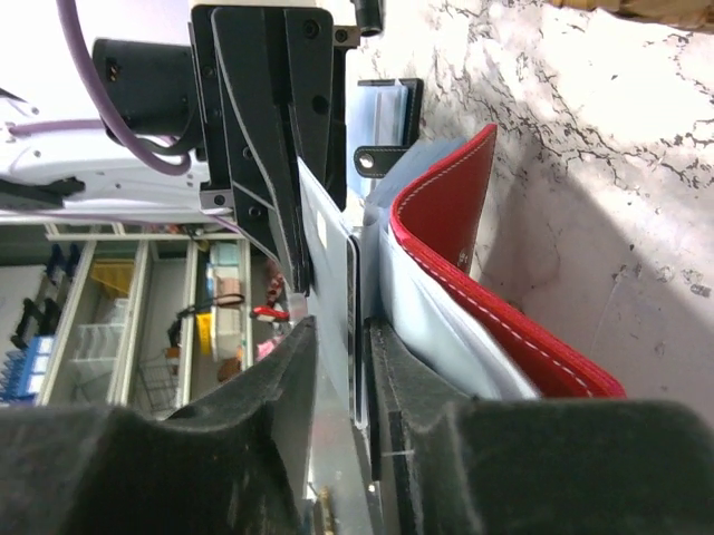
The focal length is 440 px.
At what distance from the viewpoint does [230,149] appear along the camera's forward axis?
208mm

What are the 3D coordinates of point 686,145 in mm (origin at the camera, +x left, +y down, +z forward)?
(-88, -34, 117)

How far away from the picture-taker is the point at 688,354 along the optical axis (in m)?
0.12

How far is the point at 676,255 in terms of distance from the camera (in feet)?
0.40

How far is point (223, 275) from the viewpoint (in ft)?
9.01

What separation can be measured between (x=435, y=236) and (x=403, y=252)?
0.114 ft

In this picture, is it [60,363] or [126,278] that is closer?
[60,363]

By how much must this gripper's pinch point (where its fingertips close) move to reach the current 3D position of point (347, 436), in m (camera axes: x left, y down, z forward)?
(0.010, 0.183, 0.384)

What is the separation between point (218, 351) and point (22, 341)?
3.420 feet

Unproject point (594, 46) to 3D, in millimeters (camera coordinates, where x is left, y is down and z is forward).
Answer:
(-79, -76, 146)

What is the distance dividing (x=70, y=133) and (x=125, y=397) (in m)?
2.17

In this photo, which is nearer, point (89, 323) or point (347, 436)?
point (347, 436)

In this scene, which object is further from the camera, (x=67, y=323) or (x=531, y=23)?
(x=67, y=323)

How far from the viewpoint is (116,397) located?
84.84 inches

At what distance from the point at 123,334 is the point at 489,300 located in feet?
8.70

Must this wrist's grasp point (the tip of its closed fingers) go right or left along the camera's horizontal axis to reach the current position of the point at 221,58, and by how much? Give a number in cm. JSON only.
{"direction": "left", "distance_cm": 5.3}

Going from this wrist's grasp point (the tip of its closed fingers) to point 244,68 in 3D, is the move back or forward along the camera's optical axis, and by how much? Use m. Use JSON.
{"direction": "forward", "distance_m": 0.034}

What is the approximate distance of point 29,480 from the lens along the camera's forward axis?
0.03 metres

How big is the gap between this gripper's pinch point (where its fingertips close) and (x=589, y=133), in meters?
0.11

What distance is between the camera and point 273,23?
18.7cm

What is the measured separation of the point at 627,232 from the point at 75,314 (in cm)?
284.8

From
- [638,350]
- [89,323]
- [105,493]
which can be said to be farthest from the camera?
[89,323]

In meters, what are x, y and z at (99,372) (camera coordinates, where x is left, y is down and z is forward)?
(1.406, 0.551, 2.334)

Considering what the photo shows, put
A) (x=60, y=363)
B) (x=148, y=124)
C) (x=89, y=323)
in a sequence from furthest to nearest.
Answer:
(x=89, y=323)
(x=60, y=363)
(x=148, y=124)

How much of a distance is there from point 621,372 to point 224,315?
2567mm

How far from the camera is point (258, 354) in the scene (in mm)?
2476

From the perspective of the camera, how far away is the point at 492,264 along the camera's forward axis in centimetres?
21.2
